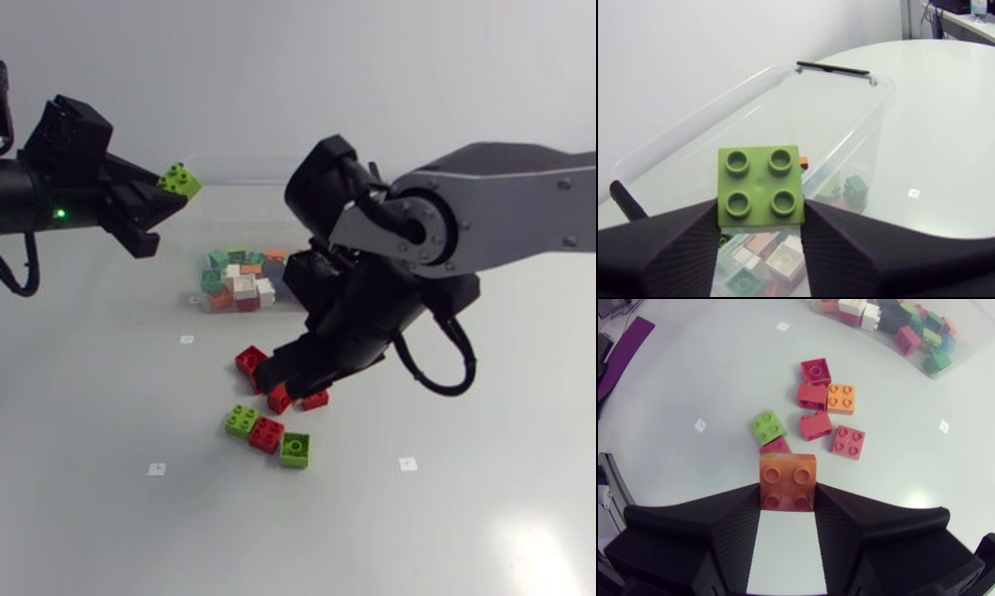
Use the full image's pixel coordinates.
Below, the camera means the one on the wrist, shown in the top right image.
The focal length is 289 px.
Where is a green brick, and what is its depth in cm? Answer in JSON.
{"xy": [761, 186], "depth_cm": 10.2}
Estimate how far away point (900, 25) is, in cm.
131.5
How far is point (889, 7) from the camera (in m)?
1.195
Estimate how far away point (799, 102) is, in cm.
40.8
